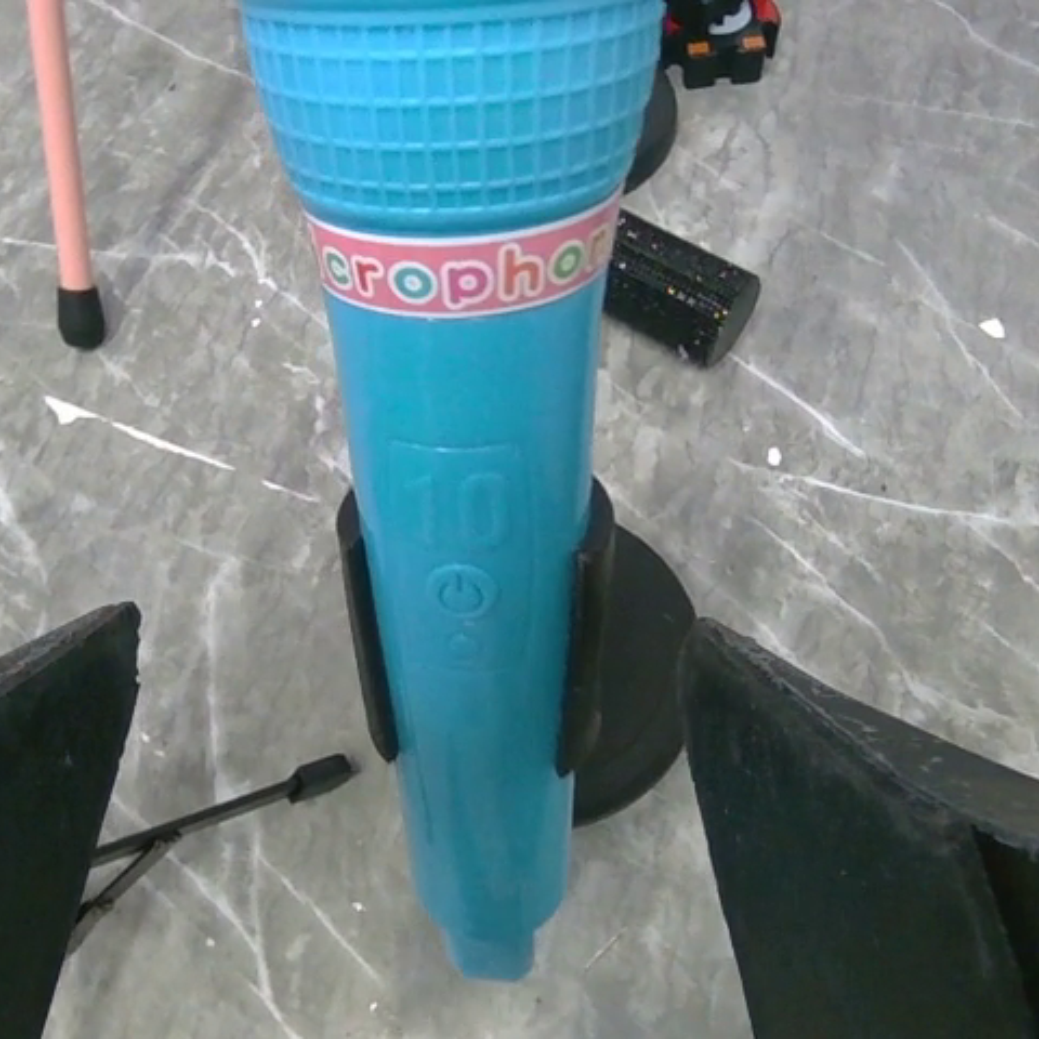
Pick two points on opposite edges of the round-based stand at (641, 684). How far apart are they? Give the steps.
Physical size ≈ 8.8 cm
Opposite edges: (620, 811), (662, 561)
Apparent size = √((662 − 620)² + (811 − 561)²) = 254 px
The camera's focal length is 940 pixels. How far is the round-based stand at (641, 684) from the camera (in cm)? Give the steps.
Depth = focal length × physical size ÷ apparent size = 940 × 8.8 ÷ 254 = 32.6 cm
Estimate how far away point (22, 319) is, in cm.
43.6
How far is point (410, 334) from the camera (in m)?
0.104
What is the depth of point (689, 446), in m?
0.362
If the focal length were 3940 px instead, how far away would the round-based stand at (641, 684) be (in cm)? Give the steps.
Depth = focal length × physical size ÷ apparent size = 3940 × 8.8 ÷ 254 = 136.5 cm
